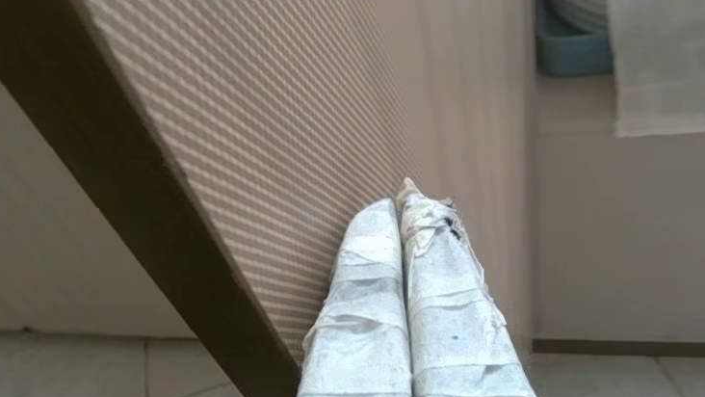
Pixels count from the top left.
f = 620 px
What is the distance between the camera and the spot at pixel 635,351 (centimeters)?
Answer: 83.4 cm
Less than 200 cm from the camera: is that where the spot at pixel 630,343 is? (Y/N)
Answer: Y
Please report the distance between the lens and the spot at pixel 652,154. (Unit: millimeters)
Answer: 585 mm
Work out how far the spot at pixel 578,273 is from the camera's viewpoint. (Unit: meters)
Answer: 0.728 m
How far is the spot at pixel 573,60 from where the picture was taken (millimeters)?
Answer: 589 mm
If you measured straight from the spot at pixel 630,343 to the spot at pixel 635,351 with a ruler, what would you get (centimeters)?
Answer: 2.0 cm
